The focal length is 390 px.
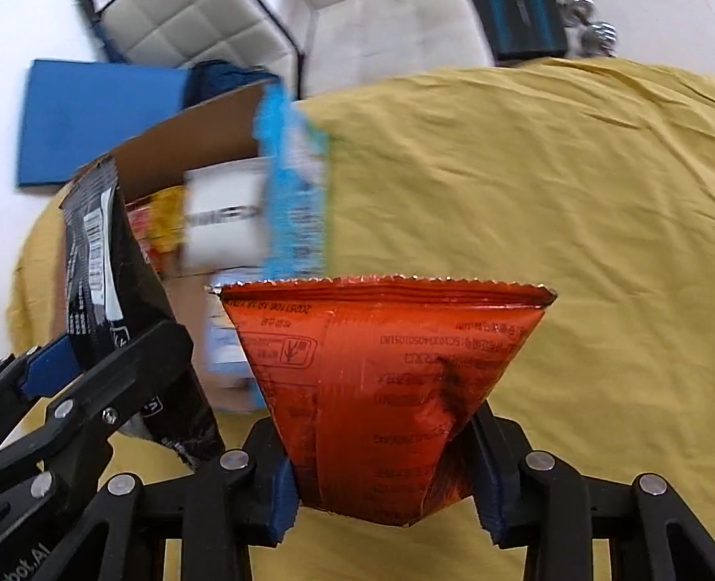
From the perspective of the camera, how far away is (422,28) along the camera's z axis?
0.695 meters

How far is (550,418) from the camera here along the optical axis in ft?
0.845

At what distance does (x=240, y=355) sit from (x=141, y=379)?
21.9cm

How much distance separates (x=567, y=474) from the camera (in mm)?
65

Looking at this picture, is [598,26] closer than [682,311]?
No

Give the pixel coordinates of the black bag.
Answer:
[104,261]

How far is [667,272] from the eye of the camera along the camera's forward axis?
23.2 cm

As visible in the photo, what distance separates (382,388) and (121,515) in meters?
0.060

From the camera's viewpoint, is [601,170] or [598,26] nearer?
[601,170]

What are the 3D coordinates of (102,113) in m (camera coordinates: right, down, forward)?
(-0.568, -0.381, 0.657)

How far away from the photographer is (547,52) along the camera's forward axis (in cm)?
90.8

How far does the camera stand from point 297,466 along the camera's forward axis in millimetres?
82

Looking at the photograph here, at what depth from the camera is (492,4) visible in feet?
3.112

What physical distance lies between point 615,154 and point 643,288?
0.373ft

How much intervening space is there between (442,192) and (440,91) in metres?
0.105

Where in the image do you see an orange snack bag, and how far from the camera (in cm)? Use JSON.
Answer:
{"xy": [383, 382], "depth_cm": 7.5}

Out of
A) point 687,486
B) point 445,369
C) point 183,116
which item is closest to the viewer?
point 445,369

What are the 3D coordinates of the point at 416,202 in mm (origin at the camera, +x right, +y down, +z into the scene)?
(50, -75, 323)

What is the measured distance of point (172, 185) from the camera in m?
0.431
